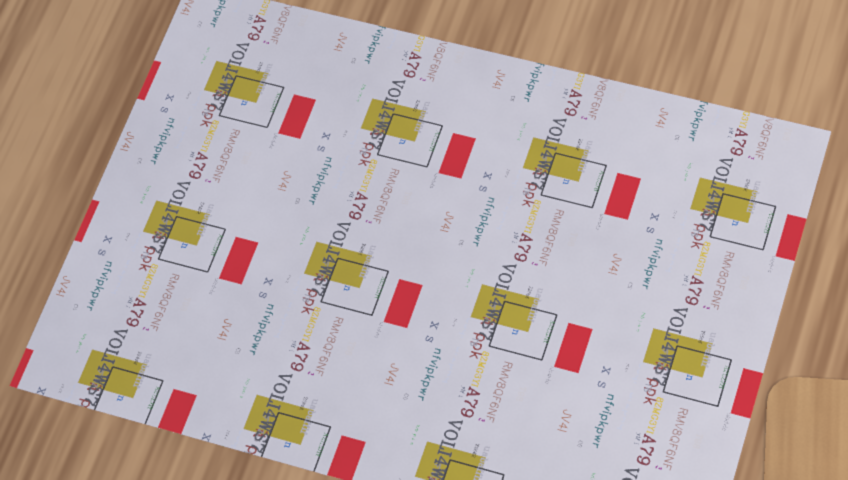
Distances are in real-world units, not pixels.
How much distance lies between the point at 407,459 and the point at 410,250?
95 mm

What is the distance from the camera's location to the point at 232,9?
3.284 feet

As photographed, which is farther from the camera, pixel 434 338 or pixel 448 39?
pixel 448 39

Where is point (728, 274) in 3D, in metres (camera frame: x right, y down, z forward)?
(0.126, 0.014, 0.919)

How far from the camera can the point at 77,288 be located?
3.084 ft

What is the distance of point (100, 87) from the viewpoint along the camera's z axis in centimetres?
98.7

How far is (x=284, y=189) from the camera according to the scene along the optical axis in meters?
0.955

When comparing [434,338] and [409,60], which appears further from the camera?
[409,60]

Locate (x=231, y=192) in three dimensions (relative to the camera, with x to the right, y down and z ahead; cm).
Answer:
(-8.3, -2.1, 95.6)

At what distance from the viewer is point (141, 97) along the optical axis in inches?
38.68

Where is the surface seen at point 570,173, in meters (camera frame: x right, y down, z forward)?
(0.063, -0.028, 0.947)

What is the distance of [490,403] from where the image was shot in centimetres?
90.0

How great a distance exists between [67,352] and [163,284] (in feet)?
0.162

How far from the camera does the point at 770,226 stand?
3.044 feet

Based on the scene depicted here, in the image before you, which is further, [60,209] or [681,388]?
[60,209]

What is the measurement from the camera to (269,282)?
0.934 m

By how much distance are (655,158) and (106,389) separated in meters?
0.252

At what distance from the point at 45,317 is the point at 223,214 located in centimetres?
8.7

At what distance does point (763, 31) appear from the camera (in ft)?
3.193

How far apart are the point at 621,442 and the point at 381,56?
212 mm

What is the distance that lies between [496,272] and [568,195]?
47 mm
